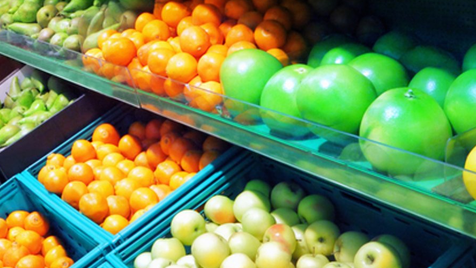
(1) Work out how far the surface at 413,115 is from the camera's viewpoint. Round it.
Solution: ~122cm
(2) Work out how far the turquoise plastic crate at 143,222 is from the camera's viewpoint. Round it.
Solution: ~178cm
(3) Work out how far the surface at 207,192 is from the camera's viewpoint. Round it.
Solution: ~183cm
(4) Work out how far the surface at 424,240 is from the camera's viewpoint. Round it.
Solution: ~153cm
